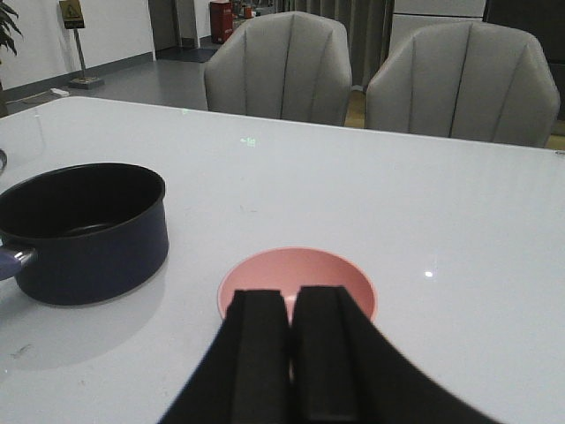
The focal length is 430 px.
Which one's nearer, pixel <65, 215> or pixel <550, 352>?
Pixel <550, 352> sits closer.
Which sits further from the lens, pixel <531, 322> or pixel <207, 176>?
Pixel <207, 176> is deeper.
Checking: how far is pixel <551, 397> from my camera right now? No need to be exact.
347 mm or so.
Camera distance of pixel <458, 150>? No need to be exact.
About 800 mm.
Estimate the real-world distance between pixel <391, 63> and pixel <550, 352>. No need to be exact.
About 960 mm.
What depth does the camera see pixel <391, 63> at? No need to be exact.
Around 1197 mm.
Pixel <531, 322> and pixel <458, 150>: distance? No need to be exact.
Approximately 442 mm.
